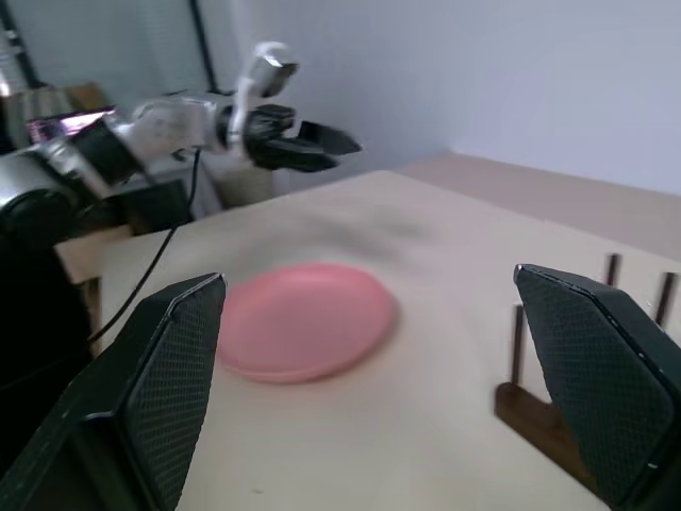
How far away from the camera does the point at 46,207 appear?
0.38 meters

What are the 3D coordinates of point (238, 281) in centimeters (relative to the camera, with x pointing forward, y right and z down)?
(53.6, -12.2, 3.2)

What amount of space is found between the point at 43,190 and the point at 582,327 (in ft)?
1.45

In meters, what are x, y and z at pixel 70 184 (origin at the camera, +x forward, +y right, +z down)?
(0.404, -0.256, -0.070)

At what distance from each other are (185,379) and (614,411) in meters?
0.07

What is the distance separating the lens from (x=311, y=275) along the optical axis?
495mm

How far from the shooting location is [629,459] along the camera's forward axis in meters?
0.07

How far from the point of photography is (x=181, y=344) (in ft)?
0.24

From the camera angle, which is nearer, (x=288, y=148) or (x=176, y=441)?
(x=176, y=441)

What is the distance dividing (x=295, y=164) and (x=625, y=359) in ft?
1.28

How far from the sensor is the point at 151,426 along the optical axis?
0.06 metres

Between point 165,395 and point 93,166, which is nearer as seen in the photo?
point 165,395

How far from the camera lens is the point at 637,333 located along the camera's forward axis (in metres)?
0.07

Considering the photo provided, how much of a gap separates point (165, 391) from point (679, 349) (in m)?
0.08

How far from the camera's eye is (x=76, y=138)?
0.41 m

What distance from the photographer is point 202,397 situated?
3.25 inches

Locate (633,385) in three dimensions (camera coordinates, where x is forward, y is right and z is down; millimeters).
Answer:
(64, 46, 20)

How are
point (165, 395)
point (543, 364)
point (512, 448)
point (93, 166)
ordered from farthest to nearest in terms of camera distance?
point (93, 166), point (512, 448), point (543, 364), point (165, 395)

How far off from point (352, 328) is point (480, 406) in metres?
0.14

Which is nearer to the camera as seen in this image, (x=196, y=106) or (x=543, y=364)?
(x=543, y=364)

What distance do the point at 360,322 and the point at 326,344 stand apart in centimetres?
4.4

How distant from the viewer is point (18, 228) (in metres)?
0.38

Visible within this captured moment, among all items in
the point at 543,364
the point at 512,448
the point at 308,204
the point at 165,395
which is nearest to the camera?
the point at 165,395
